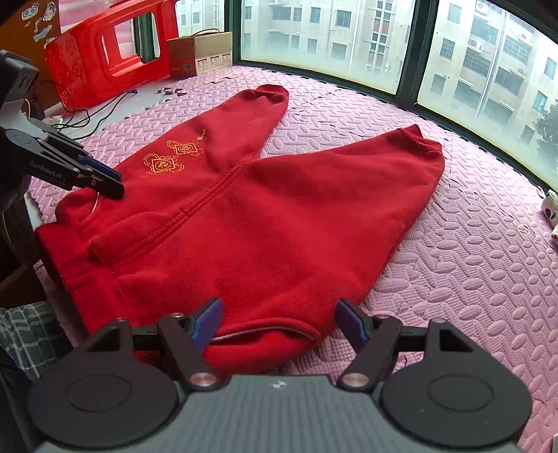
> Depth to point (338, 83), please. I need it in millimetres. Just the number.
615
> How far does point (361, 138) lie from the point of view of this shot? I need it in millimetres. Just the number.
380
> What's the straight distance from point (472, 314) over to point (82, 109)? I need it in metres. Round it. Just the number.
0.96
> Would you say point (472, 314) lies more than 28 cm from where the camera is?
Nope
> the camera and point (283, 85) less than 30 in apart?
Yep
